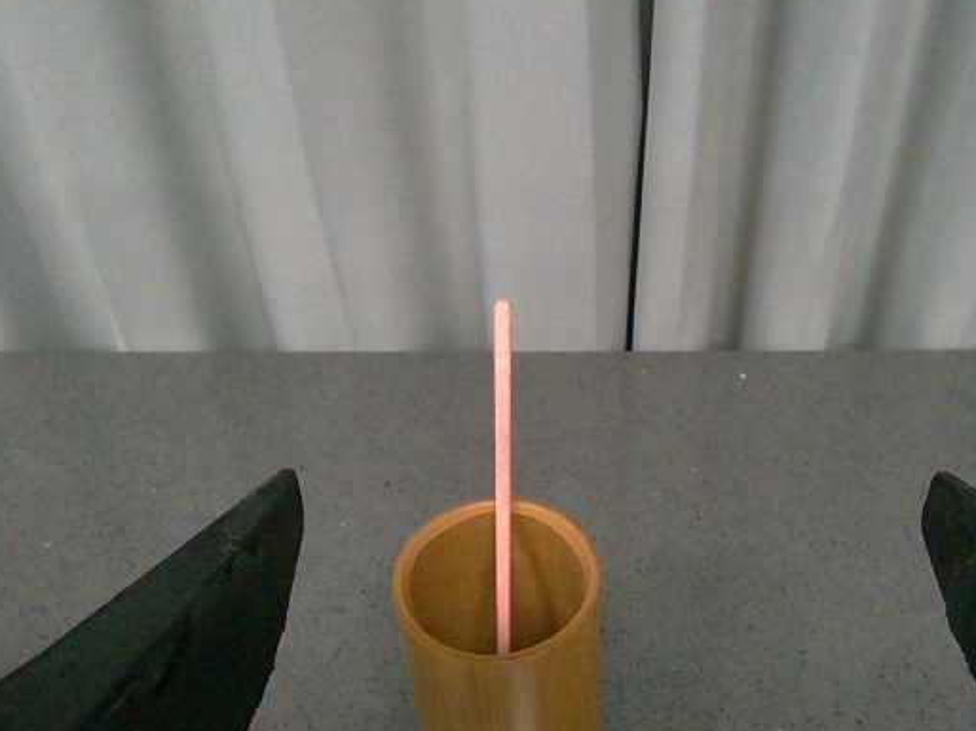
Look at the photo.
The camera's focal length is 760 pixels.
Prompt: Suppose you drive the end effector forward by 6 centimeters. Would you still come up short of the holder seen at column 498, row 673?
a: Yes b: No
Response: a: Yes

Prompt: Suppose you drive the end effector forward by 33 centimeters. Would you still come up short of the chopstick?
a: No b: Yes
Response: a: No

Prompt: Is the chopstick found on the right side of the jaws from the camera's view?
a: No b: Yes
Response: a: No

Prompt: Tell me the horizontal and vertical moves to align the end effector with the holder.
a: left by 2.1 centimeters, down by 16.2 centimeters b: left by 2.1 centimeters, up by 16.2 centimeters c: right by 2.1 centimeters, down by 16.2 centimeters d: right by 2.1 centimeters, up by 16.2 centimeters
Response: a: left by 2.1 centimeters, down by 16.2 centimeters

